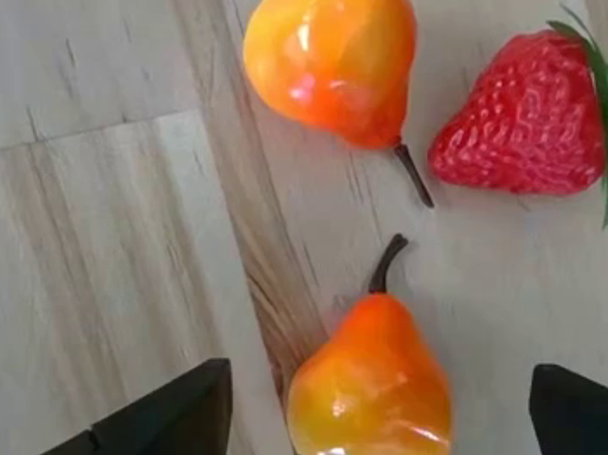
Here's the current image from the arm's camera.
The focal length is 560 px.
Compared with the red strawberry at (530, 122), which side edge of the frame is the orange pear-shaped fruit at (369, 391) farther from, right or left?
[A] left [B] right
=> [B]
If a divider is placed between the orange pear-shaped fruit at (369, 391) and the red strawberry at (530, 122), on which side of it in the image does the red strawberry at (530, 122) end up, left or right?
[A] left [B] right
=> [B]
